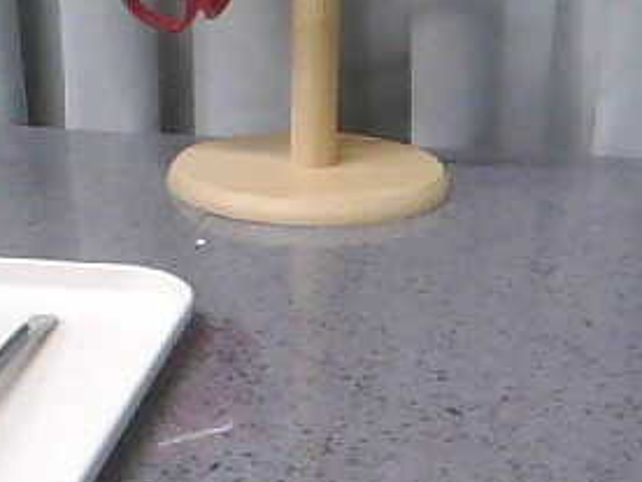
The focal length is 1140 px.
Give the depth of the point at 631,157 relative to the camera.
69.0 centimetres
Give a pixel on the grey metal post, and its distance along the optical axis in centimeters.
No grey metal post in view, so I can't say.
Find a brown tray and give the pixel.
I'd need a view that shows the brown tray, and this one doesn't.
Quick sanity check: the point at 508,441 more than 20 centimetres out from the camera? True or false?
true
